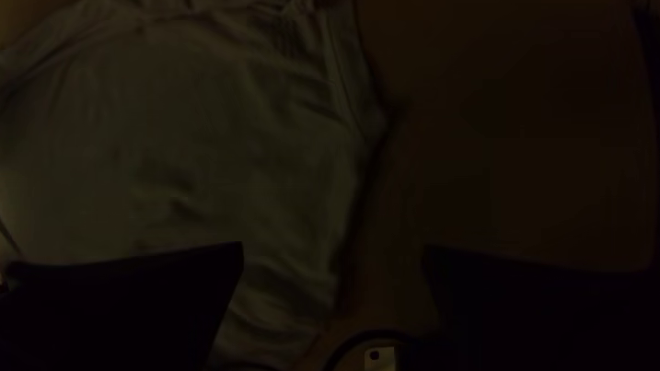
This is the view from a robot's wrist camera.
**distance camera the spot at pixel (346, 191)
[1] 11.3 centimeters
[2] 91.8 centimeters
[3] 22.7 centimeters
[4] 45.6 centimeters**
3

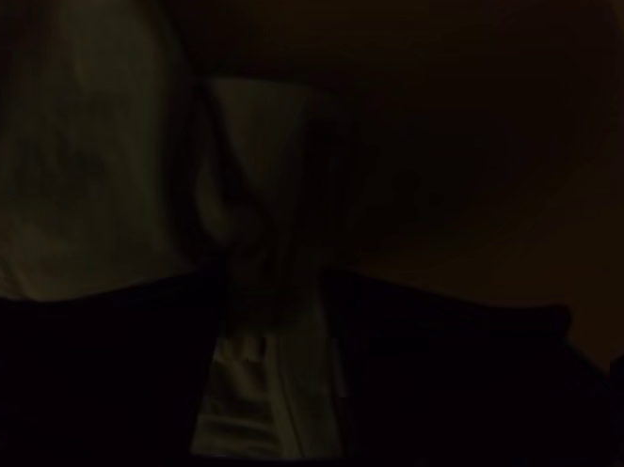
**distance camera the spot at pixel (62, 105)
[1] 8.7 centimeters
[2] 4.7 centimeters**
1

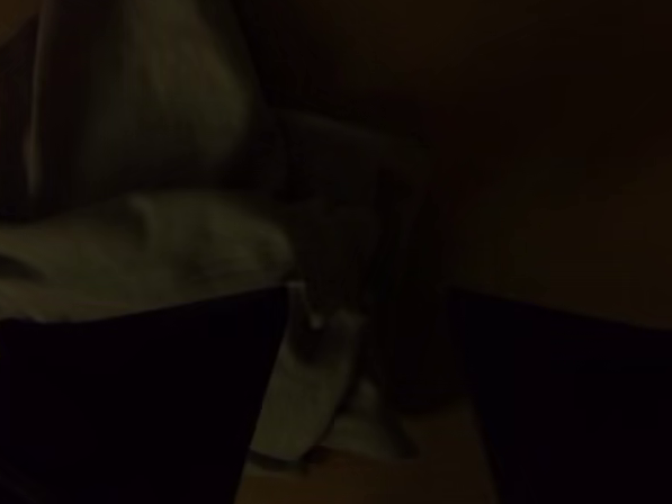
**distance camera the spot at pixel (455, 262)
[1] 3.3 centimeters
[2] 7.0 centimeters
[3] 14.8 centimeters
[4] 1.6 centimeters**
3

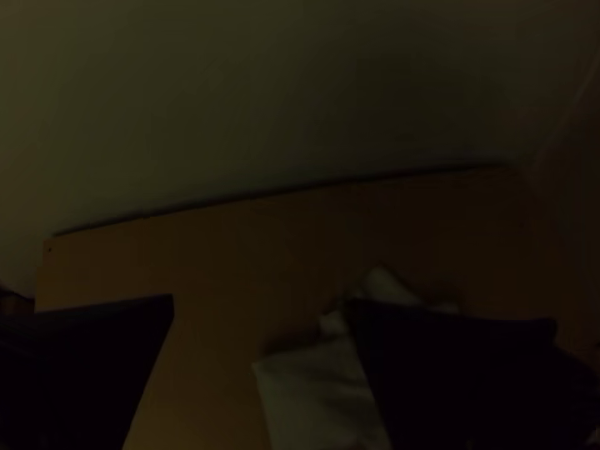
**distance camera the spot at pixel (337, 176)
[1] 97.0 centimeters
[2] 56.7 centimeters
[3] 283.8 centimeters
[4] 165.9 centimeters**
2

